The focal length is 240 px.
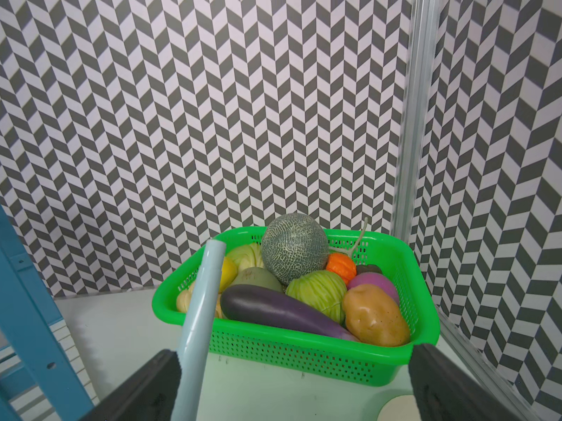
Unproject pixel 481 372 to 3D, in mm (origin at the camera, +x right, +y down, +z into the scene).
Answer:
(295, 224, 353)

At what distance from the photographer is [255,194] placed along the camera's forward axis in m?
0.504

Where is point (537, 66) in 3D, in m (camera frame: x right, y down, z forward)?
(0.273, -0.144, 0.266)

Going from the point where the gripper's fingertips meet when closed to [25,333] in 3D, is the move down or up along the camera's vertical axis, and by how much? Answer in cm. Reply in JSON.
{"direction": "down", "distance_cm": 3.3}

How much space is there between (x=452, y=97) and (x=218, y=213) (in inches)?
17.95

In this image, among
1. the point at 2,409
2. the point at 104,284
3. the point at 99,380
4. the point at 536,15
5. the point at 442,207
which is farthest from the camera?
the point at 104,284

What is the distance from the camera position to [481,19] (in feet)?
1.074

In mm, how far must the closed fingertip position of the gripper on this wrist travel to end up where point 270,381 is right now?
258

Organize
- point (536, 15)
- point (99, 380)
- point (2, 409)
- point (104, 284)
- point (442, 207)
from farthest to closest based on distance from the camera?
1. point (104, 284)
2. point (442, 207)
3. point (99, 380)
4. point (536, 15)
5. point (2, 409)

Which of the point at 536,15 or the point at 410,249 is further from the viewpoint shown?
the point at 410,249

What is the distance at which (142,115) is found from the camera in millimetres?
430

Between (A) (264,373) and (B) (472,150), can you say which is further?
(B) (472,150)

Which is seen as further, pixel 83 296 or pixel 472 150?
pixel 83 296

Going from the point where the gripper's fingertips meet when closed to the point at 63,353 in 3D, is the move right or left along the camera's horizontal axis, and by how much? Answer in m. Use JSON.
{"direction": "left", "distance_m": 0.188}

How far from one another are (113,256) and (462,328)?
686mm

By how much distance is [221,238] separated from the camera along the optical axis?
49.9cm

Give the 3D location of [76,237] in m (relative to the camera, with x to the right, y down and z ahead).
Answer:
(-0.426, 0.053, 0.471)

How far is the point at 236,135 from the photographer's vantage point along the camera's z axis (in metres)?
0.461

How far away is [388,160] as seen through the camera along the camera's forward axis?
19.94 inches

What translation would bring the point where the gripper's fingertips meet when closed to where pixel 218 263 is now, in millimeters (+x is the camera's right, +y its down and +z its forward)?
(-47, -18, 74)

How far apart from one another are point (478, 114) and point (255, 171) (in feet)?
1.182

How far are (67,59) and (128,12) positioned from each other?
129 mm

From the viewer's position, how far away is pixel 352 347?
24.0 centimetres

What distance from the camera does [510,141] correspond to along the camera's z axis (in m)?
0.301

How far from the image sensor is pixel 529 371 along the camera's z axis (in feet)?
1.002

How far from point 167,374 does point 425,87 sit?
21.06 inches

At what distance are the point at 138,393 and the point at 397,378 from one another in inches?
12.96
